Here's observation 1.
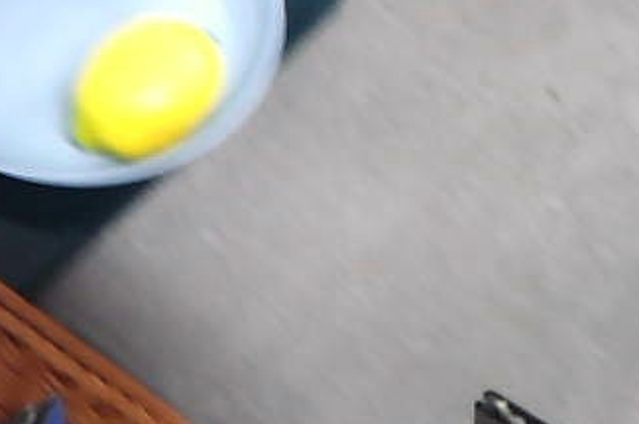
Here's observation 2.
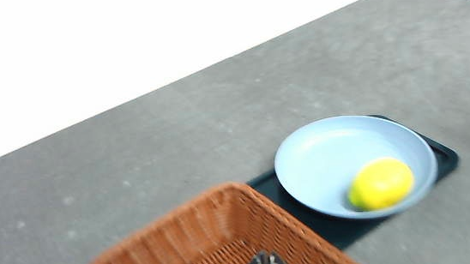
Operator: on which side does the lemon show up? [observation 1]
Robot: left
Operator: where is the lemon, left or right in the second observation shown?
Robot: right
